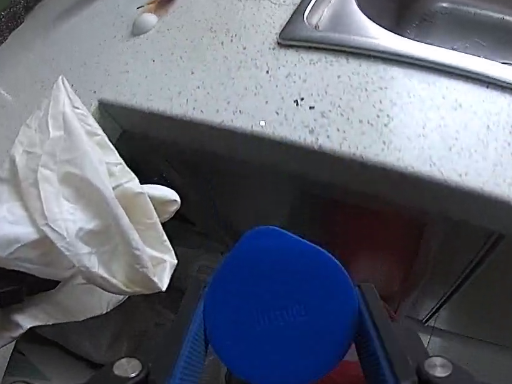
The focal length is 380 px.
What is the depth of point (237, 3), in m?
0.329
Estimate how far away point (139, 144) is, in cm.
38.0
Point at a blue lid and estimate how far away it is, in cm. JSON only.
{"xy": [281, 307], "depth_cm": 10.1}
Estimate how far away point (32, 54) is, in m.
0.407
